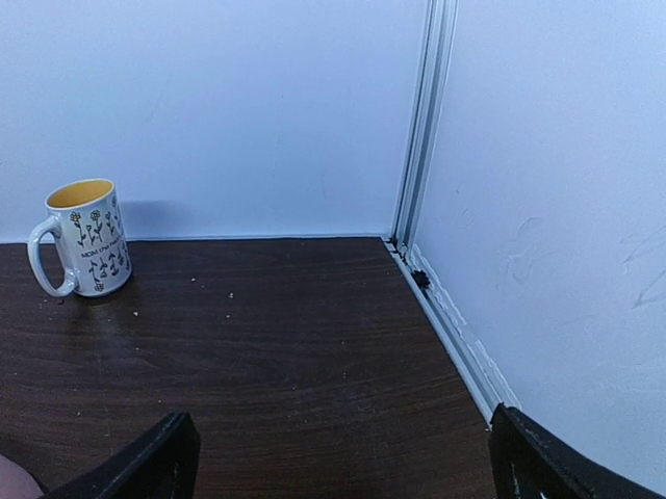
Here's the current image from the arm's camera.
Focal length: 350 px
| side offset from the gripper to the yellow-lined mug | left: 10.4in |
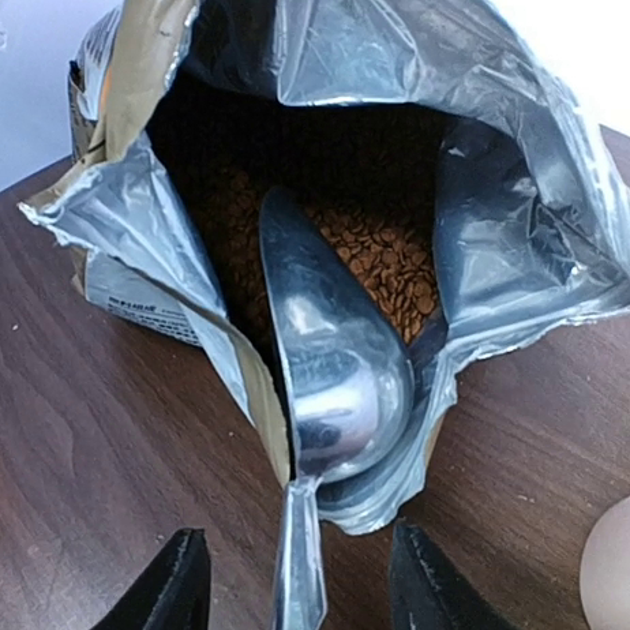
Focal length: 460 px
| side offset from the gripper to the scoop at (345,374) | right: 0.5in |
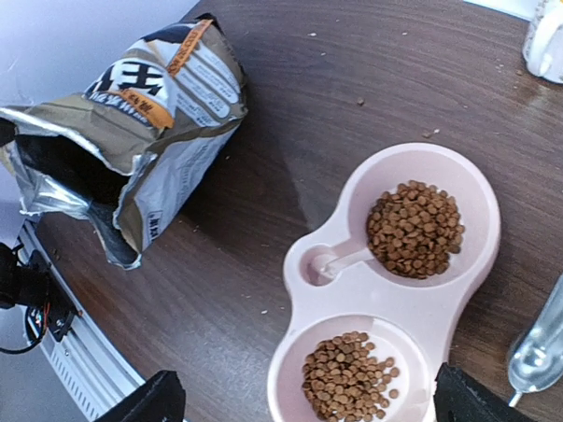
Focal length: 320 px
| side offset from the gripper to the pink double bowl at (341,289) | right: 1.1in |
